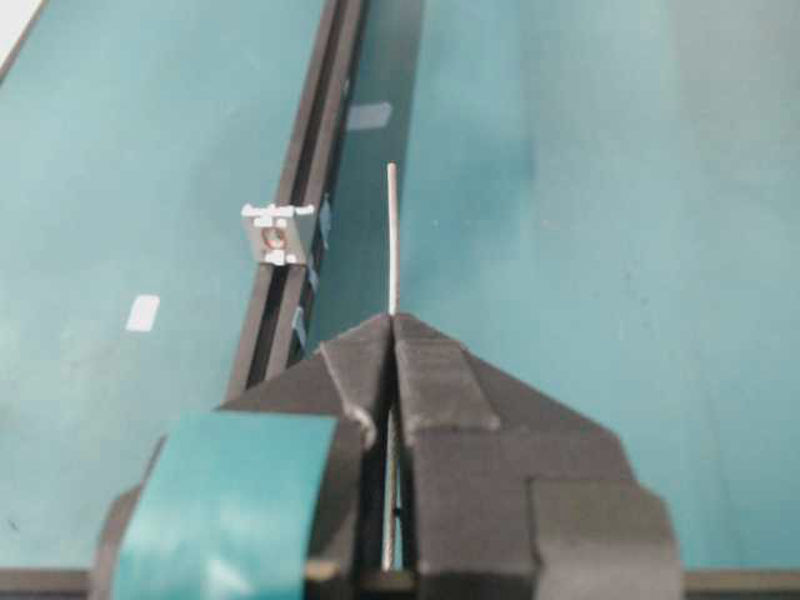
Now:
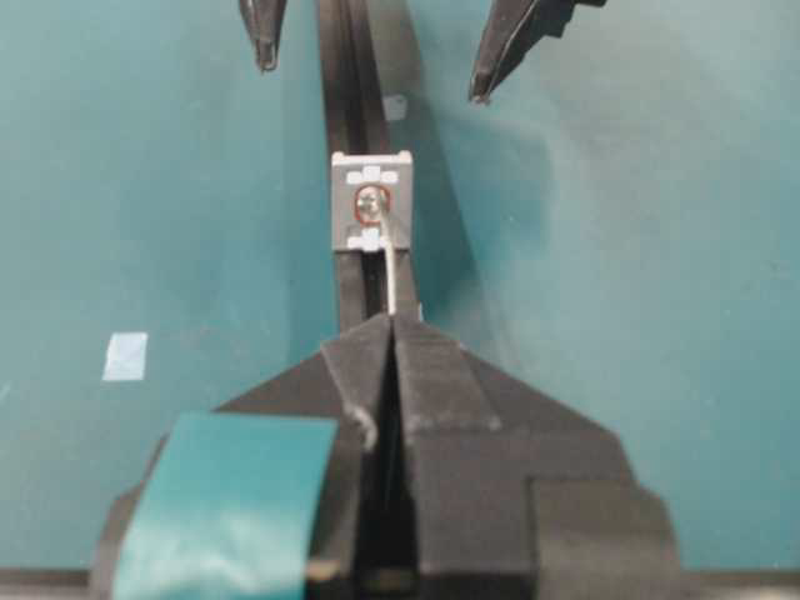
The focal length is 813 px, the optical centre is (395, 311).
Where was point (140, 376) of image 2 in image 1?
[149, 331]
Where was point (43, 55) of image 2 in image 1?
[131, 60]
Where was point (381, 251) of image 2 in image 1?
[287, 265]
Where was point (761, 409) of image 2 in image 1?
[565, 392]
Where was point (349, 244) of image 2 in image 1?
[266, 259]
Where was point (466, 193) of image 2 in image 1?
[411, 196]
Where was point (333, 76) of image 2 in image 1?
[305, 109]
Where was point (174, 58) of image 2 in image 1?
[225, 63]
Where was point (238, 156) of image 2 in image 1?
[250, 158]
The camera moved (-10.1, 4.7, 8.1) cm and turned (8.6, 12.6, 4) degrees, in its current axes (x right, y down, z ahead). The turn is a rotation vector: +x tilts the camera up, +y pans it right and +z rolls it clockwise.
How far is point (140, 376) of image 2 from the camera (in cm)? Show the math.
In image 1: (149, 331)
Lens distortion: small
With the camera's turn undone = (149, 331) rotated by (-8.6, -12.6, -4) degrees = (-64, 489)
Parallax in x = -64 − 140 = -204 px
Pixels from centre = -64 − 395 = -459 px
Depth = (focal length × move right − pixels from centre × move ahead) / parallax = (813 × (-10.1) − (-459) × 8.1) / (-204) = (-8211.3 − (-3717.9)) / (-204) = -4493.4 / (-204) = 22.0 cm
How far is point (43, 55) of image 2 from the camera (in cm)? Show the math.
In image 1: (131, 60)
Lens distortion: small
With the camera's turn undone = (131, 60) rotated by (-8.6, -12.6, -4) degrees = (-87, 197)
Parallax in y = 197 − 55 = 142 px
Pixels from centre = 197 − 311 = -114 px
Depth = (focal length × move down − pixels from centre × move ahead) / parallax = (813 × 4.7 − (-114) × 8.1) / 142 = (3821.1 − (-923.4)) / 142 = 4744.5 / 142 = 33.4 cm
